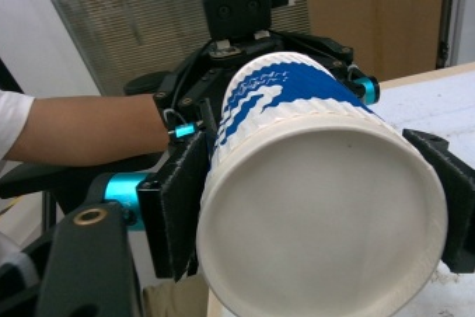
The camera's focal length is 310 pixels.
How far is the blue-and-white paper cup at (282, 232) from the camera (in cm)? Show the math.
Real span ~ 5.9 cm
Edge pixels: (221, 302), (382, 120)
Span in the image = sqrt((382 - 221)**2 + (302 - 120)**2) = 243 px
Depth = focal length * real span / span in the image = 310 * 5.9 / 243 = 7.5 cm
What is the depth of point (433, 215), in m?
0.073
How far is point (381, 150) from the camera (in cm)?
6.6
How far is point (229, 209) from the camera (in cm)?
7.0
